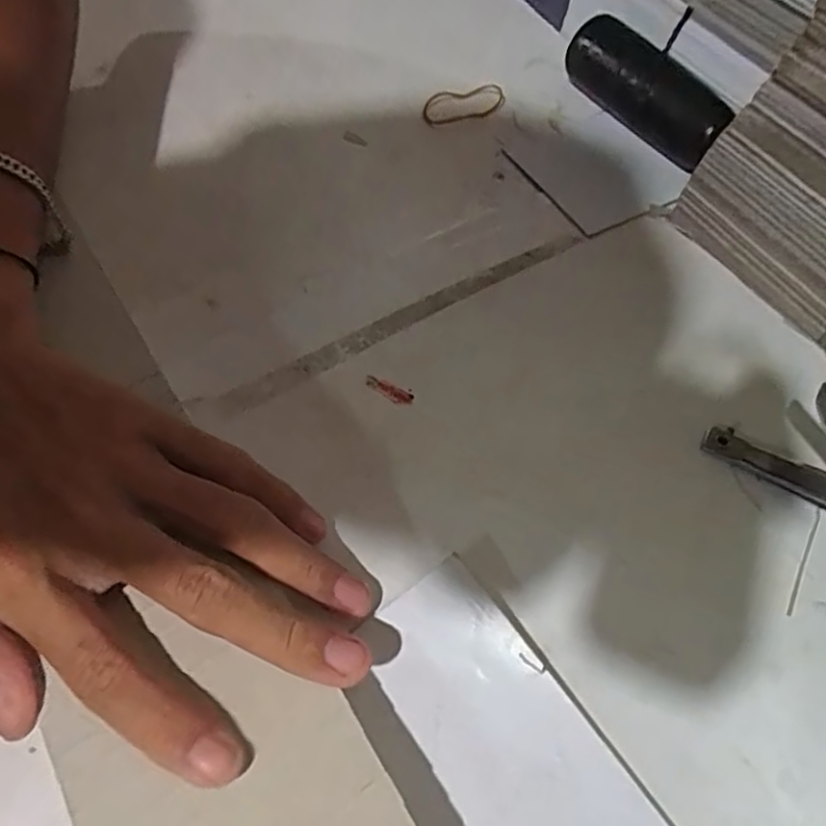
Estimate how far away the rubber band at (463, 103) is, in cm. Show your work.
Edges: (421, 111), (505, 98)
Actual span ≈ 4.7 cm
Span in pixels = sqrt((505 - 421)^2 + (111 - 98)^2) = 85 px
Focal length ≈ 630 px
Distance = focal length * actual span / span in pixels = 630 * 4.7 / 85 = 34.8 cm
